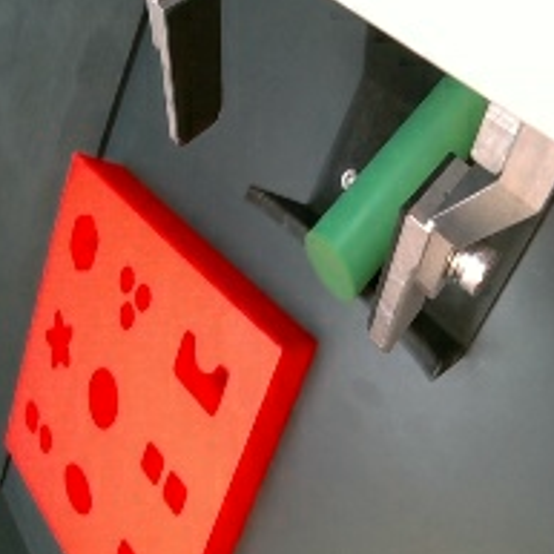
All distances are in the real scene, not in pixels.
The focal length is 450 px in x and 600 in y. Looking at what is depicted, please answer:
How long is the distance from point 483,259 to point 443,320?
0.162 meters

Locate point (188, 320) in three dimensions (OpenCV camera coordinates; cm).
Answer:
(-6.0, 2.2, 29.8)

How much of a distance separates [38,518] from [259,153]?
1.274 ft

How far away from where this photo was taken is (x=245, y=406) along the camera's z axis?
10.76 inches

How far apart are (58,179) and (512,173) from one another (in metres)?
0.410

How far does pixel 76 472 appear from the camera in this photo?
1.223 ft

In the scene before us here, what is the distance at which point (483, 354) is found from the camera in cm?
25.2

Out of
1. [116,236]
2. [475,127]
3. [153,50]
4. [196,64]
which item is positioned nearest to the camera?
[196,64]

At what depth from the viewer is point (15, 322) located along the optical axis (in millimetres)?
447

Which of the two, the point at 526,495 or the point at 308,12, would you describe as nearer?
the point at 526,495

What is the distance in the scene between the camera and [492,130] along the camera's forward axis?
0.323 ft

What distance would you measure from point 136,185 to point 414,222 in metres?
0.312

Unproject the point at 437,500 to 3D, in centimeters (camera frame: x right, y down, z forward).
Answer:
(9.4, 9.8, 26.3)

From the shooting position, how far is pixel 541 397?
0.238 m

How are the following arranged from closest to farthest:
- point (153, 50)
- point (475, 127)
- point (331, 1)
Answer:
point (475, 127), point (331, 1), point (153, 50)

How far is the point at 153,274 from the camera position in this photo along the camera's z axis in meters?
0.315

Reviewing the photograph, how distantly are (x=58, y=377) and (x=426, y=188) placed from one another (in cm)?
35.1

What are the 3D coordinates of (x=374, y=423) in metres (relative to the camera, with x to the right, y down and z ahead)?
(0.061, 0.069, 0.283)

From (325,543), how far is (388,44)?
0.778ft

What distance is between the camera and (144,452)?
0.318 m

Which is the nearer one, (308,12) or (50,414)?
(308,12)

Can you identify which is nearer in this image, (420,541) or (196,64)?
(196,64)

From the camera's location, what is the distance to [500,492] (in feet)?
0.808
